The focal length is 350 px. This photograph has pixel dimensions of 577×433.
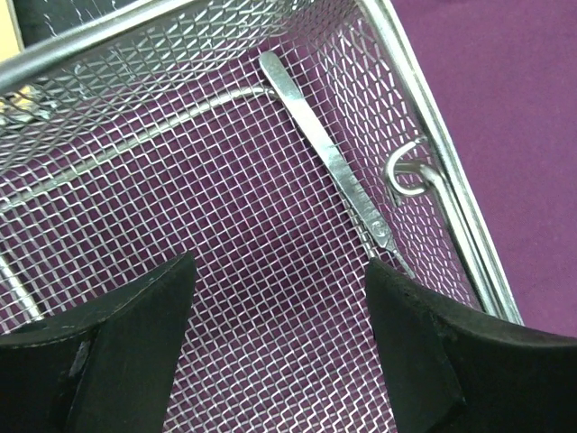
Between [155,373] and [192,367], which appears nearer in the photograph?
[155,373]

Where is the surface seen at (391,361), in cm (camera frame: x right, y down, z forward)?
(3.4, 4.5, 11.0)

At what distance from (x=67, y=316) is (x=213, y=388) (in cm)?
10.9

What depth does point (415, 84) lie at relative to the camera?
0.102 meters

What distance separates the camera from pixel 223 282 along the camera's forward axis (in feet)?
0.547

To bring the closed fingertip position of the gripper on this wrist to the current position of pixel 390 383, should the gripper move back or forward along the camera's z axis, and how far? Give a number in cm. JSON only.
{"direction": "back", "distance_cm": 3.8}

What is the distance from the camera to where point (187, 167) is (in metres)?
0.159

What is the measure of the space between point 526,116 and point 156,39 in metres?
0.184

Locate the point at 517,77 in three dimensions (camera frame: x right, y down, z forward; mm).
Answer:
(121, -73, 180)

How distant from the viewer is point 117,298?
95 millimetres

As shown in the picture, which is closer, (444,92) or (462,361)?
(462,361)

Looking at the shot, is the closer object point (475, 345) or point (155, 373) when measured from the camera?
point (475, 345)

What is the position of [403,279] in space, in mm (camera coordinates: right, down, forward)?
(39, 20, 115)

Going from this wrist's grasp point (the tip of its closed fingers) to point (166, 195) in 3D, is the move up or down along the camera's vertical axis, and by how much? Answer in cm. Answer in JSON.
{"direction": "up", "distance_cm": 2.9}

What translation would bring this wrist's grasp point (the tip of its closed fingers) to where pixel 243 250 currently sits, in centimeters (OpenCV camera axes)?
(-1.6, -0.4, 1.7)

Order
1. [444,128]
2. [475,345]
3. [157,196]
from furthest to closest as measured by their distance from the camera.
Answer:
1. [157,196]
2. [444,128]
3. [475,345]

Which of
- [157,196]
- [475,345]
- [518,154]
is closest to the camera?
[475,345]

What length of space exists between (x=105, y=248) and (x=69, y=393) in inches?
4.05

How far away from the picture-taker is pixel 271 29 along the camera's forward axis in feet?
0.459

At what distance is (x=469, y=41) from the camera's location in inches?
6.85

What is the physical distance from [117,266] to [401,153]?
0.129m

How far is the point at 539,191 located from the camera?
0.189 meters

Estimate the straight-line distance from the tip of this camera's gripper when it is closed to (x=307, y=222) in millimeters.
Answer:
29

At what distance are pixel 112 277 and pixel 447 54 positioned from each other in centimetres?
19.2

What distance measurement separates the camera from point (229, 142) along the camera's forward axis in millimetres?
159

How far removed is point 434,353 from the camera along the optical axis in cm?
8.0

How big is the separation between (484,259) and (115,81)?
0.138 m
